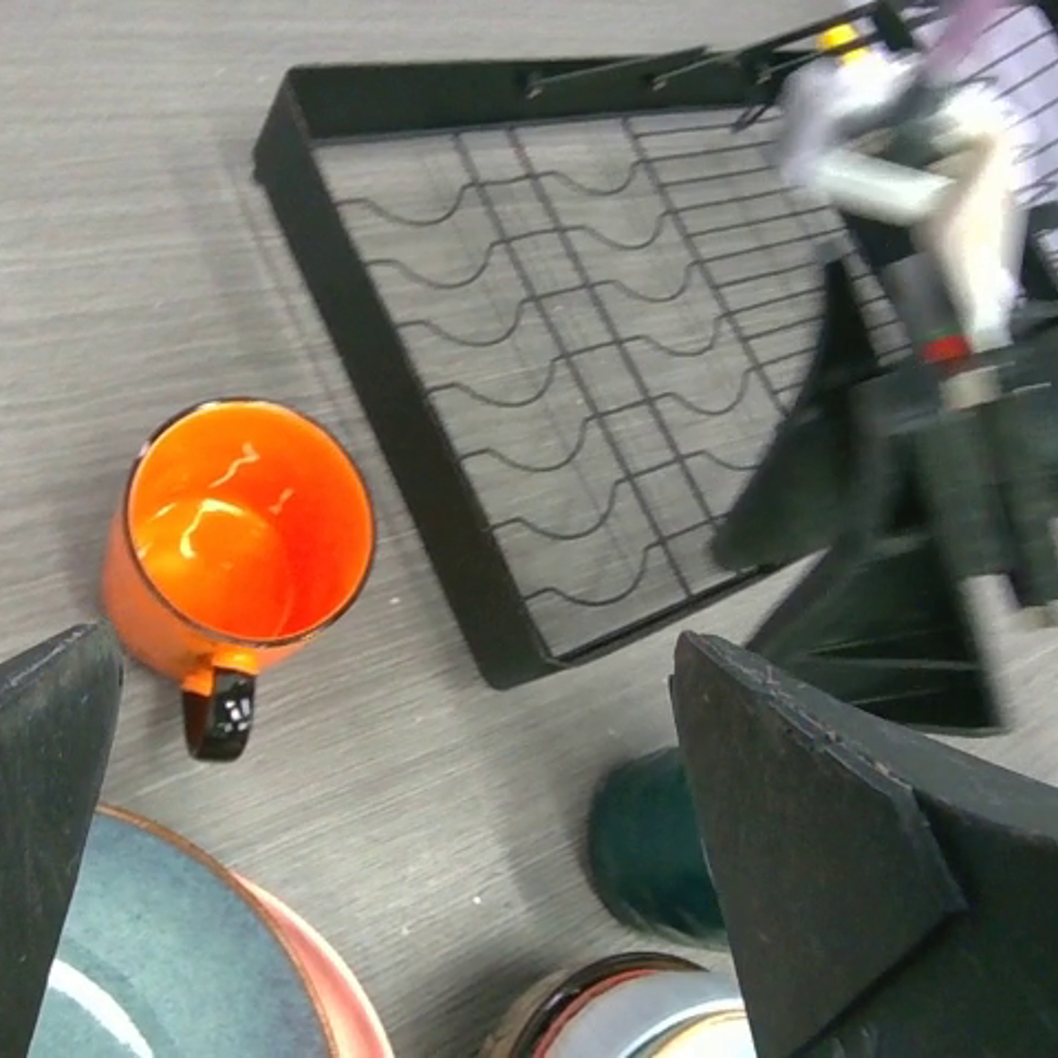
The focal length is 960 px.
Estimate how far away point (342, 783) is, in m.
0.389
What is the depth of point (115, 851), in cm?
27.9
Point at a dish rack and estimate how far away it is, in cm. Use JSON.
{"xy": [556, 241], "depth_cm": 54.6}
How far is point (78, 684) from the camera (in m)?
0.130
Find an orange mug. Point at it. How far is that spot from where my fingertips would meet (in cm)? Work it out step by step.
Where the fingertips would meet: at (389, 649), depth ≈ 14.9 cm
Orange mug: at (243, 530), depth ≈ 39.1 cm
Ahead = object depth − fingertip depth = 39.1 − 14.9 = 24.2 cm
Right of the fingertips ≈ -6.5 cm
Down from the fingertips ≈ -1.9 cm
Straight-line distance = √(ahead² + right² + down²) = √(24.2² + (-6.5)² + (-1.9)²) = 25.1 cm
